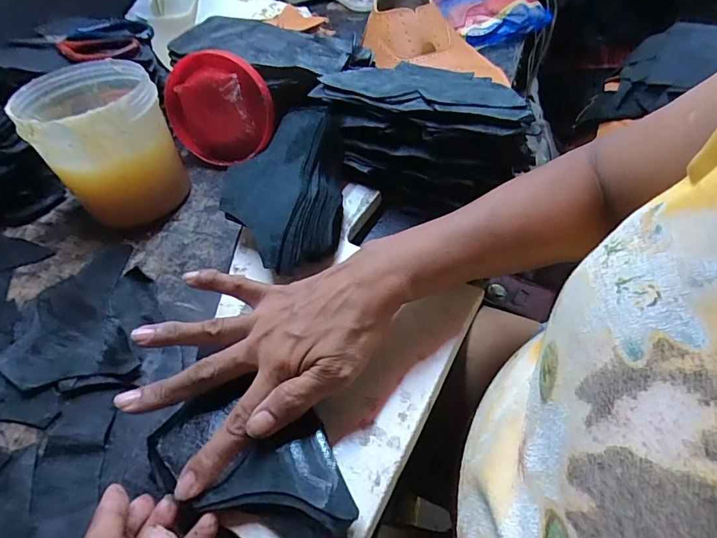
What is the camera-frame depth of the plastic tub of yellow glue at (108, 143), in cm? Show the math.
Edge pixels: (64, 68), (144, 226)
Actual size across the line of sight ~ 18.2 cm
Size in the image = sqrt((144 - 64)**2 + (226 - 68)**2) = 177 px
Focal length ~ 440 px
Depth = focal length * actual size / size in the image = 440 * 18.2 / 177 = 45.2 cm
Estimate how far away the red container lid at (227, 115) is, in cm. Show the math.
Edge pixels: (219, 50), (219, 167)
Actual size across the line of sight ~ 13.0 cm
Size in the image = 167 - 50 = 117 px
Depth = focal length * actual size / size in the image = 440 * 13.0 / 117 = 48.9 cm
